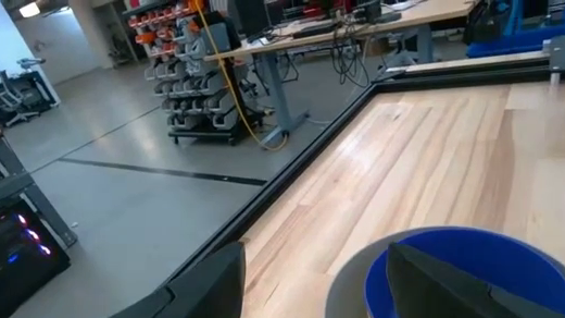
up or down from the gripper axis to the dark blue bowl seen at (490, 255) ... down
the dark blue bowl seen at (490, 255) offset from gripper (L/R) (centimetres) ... right: 13.4
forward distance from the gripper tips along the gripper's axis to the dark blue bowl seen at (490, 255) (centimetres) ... 12.3
